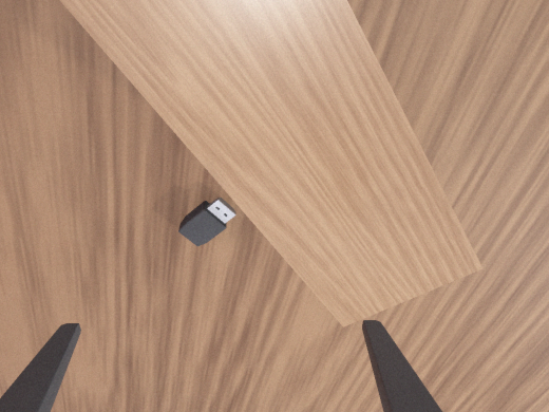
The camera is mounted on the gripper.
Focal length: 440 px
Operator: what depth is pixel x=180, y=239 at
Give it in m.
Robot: roughly 0.264 m
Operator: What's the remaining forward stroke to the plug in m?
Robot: roughly 0.104 m
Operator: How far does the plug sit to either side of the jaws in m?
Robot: left by 0.015 m
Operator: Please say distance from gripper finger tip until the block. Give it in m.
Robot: roughly 0.067 m
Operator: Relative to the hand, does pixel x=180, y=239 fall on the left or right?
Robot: left
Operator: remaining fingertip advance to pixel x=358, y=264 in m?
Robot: roughly 0.026 m
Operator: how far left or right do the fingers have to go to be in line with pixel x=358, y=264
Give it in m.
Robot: right by 0.049 m
